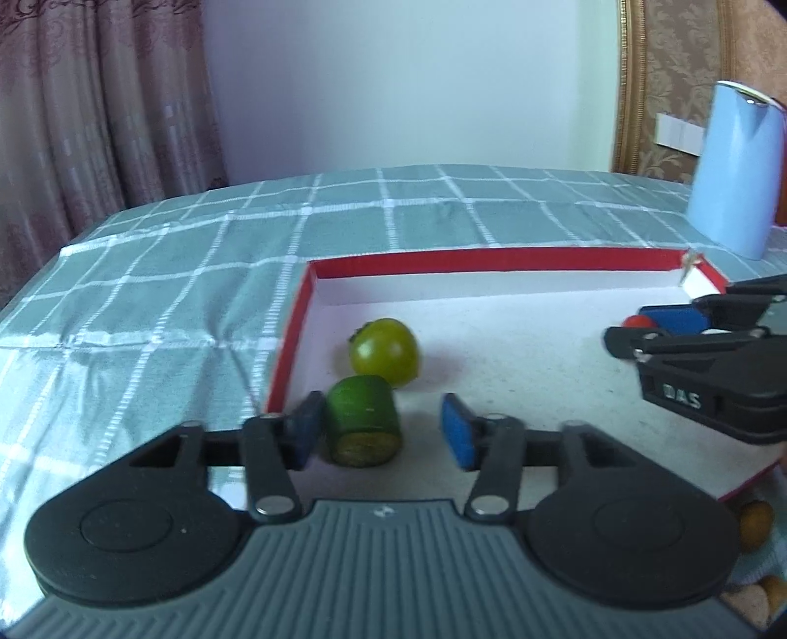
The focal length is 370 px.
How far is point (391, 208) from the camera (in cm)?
38.6
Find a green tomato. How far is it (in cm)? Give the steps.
Pixel: (383, 347)
Endpoints: (349, 352), (418, 352)
Size in the image = 418 − 349 = 69 px
True size ≈ 3.3 cm
Distance from the camera = focal length × true size / size in the image = 370 × 3.3 / 69 = 17.7 cm
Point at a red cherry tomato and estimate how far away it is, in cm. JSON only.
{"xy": [638, 320], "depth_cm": 17.9}
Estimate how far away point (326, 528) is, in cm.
5.5
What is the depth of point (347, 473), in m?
0.148
